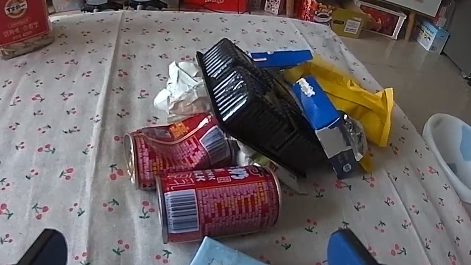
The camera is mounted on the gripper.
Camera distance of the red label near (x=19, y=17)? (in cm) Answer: 35.3 cm
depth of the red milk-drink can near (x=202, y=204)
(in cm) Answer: 20.3 cm
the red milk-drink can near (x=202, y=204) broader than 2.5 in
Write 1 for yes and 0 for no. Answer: 0
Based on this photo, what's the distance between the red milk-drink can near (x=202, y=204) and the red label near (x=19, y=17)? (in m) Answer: 0.361 m
